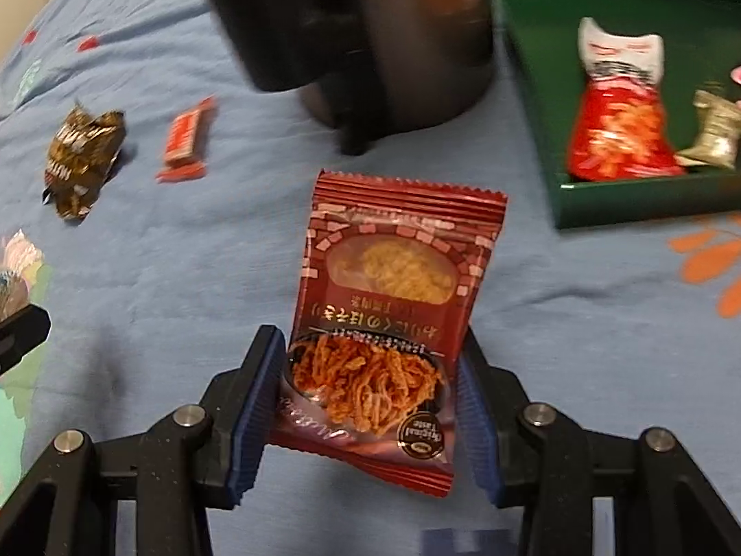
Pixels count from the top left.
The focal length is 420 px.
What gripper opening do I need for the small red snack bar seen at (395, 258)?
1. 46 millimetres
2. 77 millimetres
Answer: 1
